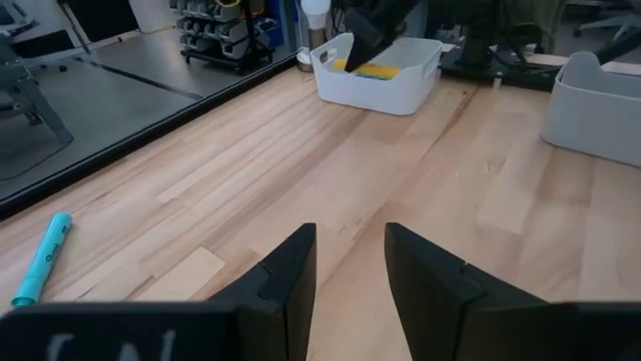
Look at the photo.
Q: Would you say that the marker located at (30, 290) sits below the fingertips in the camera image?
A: Yes.
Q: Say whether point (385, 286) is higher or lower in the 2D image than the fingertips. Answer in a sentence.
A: Point (385, 286) is lower in the 2D image.
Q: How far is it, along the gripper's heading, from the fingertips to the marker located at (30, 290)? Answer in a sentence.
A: The gripper's remaining advance to be level with the marker located at (30, 290) is 15.0 centimeters.
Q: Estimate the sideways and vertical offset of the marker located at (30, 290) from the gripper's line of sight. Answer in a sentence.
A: To center the marker located at (30, 290) on the tool axis, the gripper moves 28.3 centimeters left and 14.0 centimeters down.
